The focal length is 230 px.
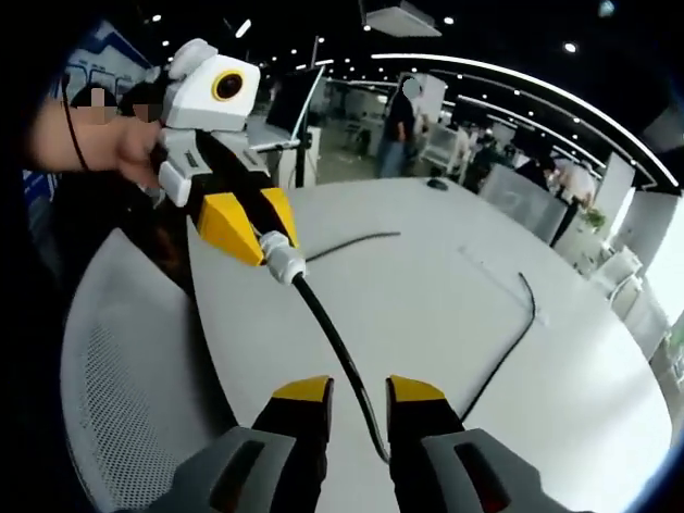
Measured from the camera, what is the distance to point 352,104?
409.2cm

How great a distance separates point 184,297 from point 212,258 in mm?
102

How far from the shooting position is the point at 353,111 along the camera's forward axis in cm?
412.2

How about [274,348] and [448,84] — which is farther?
[448,84]

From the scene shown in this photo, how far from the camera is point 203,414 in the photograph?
0.19m

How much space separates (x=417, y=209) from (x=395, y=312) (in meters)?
0.45

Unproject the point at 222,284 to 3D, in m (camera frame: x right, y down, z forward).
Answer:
(-0.204, 0.045, 0.352)

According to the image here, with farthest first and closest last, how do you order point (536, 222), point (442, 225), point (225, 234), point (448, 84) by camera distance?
point (448, 84)
point (536, 222)
point (442, 225)
point (225, 234)

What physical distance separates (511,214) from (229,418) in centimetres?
123.6

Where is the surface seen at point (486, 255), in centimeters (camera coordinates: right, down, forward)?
(39.9, -0.6, 54.9)

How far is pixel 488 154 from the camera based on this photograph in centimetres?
206.3

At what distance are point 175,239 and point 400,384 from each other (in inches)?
35.75

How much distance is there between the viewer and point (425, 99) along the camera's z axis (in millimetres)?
3027

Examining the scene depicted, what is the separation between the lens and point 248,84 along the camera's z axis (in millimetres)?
137

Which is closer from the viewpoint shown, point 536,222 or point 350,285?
point 350,285

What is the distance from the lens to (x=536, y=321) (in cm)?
36.8

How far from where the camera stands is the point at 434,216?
26.69 inches

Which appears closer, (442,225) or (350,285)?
(350,285)

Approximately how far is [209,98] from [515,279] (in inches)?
27.16

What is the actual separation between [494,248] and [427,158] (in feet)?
8.50

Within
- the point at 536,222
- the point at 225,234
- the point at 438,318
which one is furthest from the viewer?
the point at 536,222

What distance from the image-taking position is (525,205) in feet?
2.70

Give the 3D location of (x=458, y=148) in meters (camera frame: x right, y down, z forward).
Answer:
(1.478, -1.417, 2.464)
